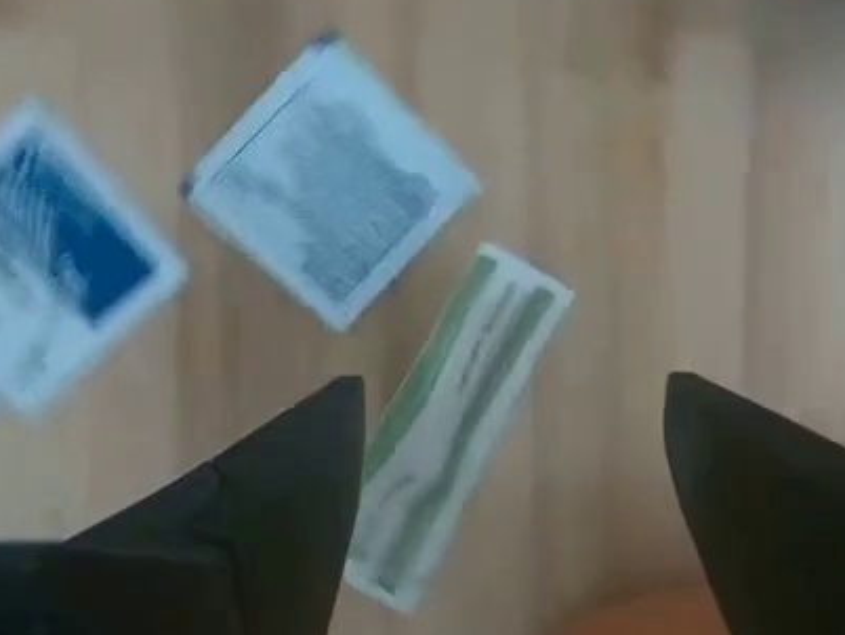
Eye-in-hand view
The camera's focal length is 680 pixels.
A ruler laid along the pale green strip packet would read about 89 mm.
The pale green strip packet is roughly 28 mm across.
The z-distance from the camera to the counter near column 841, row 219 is 179 mm.
